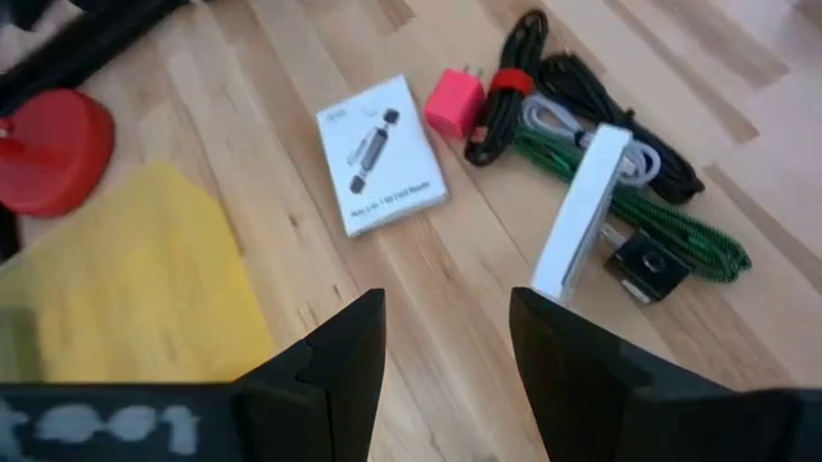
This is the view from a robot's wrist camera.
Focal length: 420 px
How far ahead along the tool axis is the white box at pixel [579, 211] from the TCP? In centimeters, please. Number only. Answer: 8.6
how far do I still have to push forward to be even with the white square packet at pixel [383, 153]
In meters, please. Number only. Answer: 0.245
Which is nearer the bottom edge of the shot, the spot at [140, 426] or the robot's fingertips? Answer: the spot at [140, 426]
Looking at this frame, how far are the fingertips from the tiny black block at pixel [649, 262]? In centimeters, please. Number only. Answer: 19.3
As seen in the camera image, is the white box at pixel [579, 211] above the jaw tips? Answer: yes
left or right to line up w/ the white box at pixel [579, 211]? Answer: right
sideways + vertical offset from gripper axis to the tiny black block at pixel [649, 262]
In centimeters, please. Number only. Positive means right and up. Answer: (13.2, -4.5)
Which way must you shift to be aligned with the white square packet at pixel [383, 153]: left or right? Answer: left
